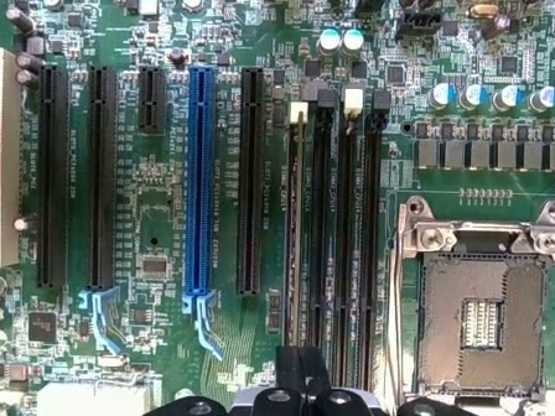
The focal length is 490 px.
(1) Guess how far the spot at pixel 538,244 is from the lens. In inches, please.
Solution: It's roughly 7.7 inches from the lens.
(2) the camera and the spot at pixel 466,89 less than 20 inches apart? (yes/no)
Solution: Yes
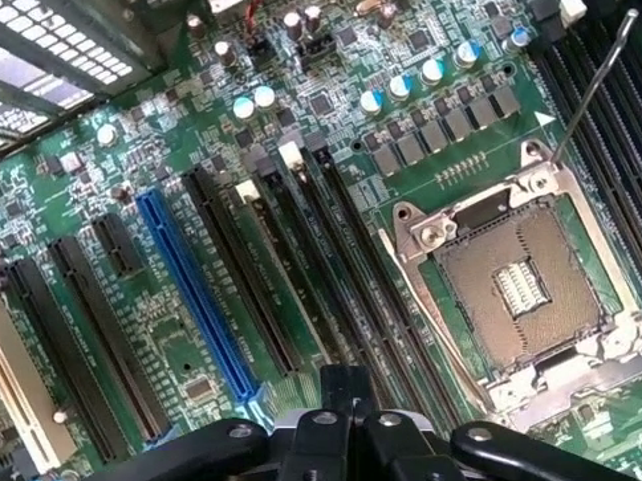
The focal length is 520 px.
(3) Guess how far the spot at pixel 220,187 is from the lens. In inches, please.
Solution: It's roughly 8.3 inches from the lens.
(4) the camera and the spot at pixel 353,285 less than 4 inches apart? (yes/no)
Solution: No
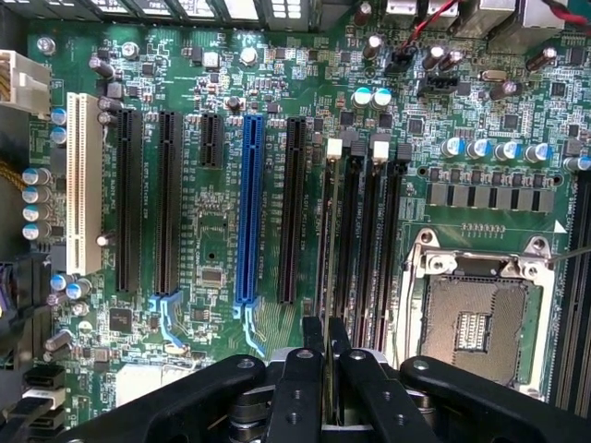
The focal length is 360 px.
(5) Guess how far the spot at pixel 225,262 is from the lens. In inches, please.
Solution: It's roughly 7.3 inches from the lens.
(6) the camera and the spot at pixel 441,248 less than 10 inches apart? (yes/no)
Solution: Yes
